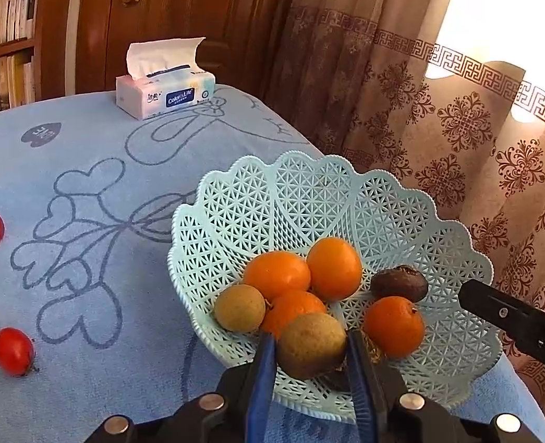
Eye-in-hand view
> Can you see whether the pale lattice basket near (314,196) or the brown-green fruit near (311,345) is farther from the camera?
The pale lattice basket is further.
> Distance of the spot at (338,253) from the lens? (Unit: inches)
It's 7.9 inches away.
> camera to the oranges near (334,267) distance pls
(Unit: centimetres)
19.7 centimetres from the camera.
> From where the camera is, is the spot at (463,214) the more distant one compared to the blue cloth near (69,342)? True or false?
True
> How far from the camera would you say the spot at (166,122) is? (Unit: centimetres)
Estimated at 39.3 centimetres.
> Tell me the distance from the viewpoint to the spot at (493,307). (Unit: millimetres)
Approximately 135 millimetres.
